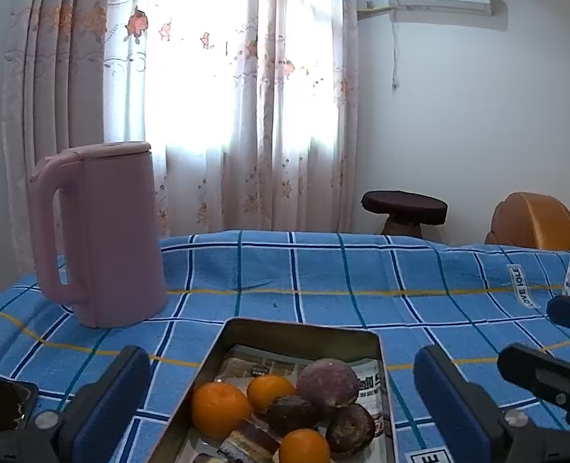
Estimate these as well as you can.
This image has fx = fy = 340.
lens-to-point (470, 253) distance: 49.4 cm
lens-to-point (285, 216) distance: 184.7 cm
lens-to-point (443, 97) distance: 224.1 cm
lens-to-point (321, 224) distance: 230.8 cm
lens-to-point (184, 77) distance: 113.1 cm
lens-to-point (417, 255) distance: 49.3 cm
